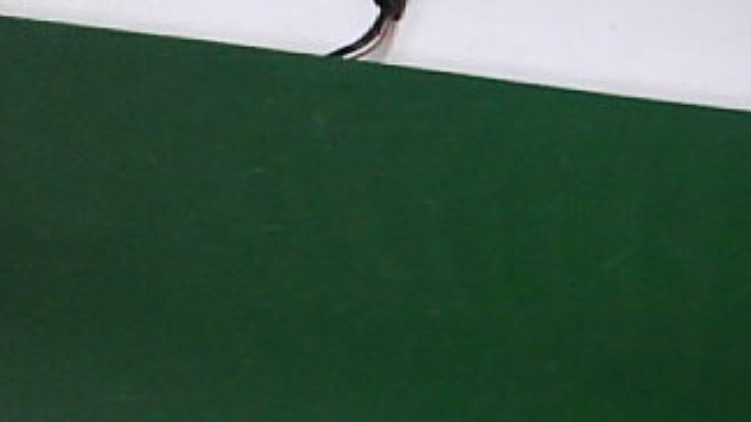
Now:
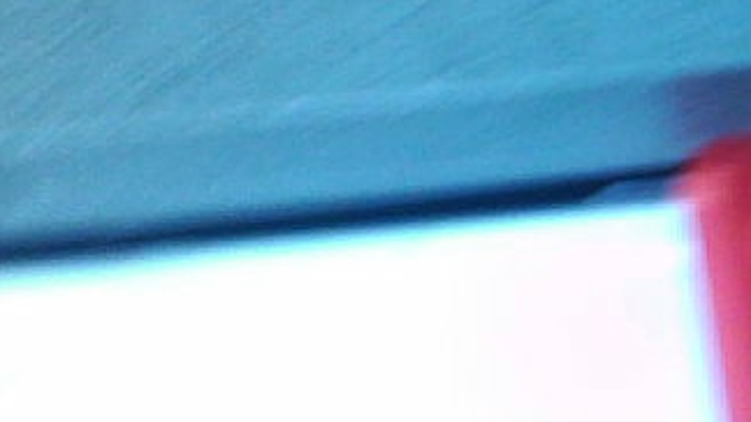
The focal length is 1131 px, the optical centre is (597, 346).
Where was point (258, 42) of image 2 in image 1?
out of view
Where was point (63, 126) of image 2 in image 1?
out of view
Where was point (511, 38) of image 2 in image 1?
out of view
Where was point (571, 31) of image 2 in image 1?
out of view
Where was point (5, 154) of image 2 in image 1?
out of view
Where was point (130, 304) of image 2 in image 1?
out of view
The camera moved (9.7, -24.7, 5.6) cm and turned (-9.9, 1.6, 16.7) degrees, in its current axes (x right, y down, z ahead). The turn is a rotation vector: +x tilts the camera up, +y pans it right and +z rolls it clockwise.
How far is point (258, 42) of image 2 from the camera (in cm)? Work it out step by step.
In image 1: out of view, so can't triangulate
Depth by eye ≈ 32.9 cm
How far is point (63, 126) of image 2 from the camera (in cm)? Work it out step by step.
In image 1: out of view, so can't triangulate
Depth by eye ≈ 32.8 cm
